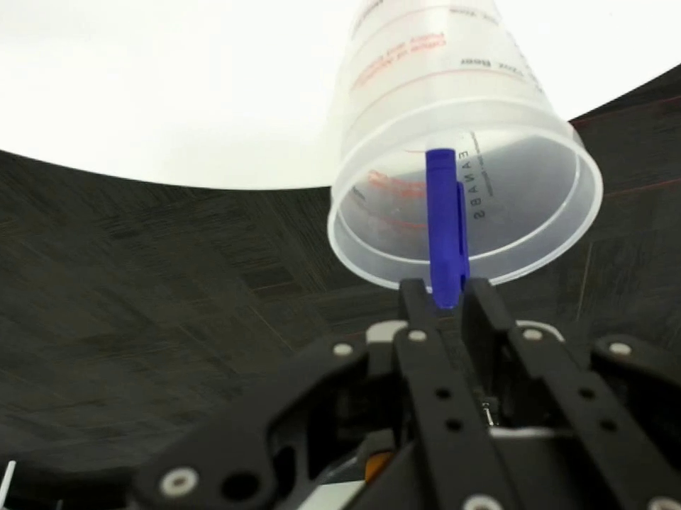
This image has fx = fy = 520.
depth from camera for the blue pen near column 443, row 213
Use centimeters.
approximately 20.4 cm
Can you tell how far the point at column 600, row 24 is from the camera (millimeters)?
approximately 238 mm
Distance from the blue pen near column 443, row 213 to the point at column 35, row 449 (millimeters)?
approximately 4161 mm
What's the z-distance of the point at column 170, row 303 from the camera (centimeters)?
approximately 197.1 cm
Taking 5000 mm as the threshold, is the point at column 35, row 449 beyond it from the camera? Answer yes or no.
no
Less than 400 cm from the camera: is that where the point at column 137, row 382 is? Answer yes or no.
yes
